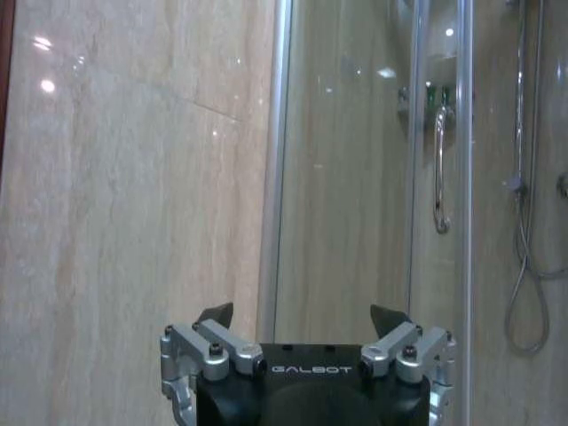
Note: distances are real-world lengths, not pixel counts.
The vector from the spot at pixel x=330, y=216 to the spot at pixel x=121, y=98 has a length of 16.9 inches.
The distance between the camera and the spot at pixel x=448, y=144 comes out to 17.7 inches.
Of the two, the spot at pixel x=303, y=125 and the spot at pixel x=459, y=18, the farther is the spot at pixel x=303, y=125.
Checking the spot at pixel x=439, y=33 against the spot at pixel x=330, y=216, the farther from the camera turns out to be the spot at pixel x=330, y=216.
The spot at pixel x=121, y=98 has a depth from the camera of 19.6 inches.
